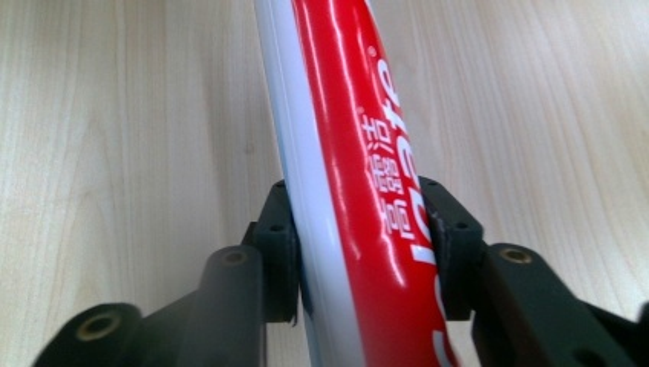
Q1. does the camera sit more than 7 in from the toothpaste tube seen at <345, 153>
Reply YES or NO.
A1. NO.

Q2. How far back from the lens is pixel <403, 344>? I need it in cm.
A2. 6.7 cm.

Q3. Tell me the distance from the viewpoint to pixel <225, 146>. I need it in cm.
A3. 18.2 cm.

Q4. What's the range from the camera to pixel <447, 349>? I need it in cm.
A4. 7.0 cm.

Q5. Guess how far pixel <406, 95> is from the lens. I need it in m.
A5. 0.210 m.

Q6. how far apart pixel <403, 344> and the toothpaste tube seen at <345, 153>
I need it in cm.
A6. 4.2 cm.

